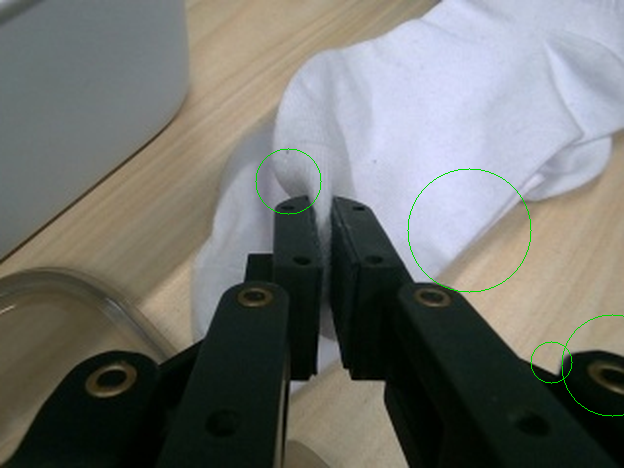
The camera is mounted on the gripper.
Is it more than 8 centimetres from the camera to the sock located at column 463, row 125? yes
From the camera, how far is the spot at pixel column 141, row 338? roughly 12.7 centimetres
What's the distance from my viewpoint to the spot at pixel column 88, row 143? roughly 12.3 centimetres
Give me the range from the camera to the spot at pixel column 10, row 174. roughly 10.6 centimetres
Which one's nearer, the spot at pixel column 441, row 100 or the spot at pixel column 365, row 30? the spot at pixel column 441, row 100
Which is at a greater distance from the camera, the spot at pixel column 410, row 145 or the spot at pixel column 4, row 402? the spot at pixel column 410, row 145
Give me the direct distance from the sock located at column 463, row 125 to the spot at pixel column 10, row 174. roughly 14.6 centimetres
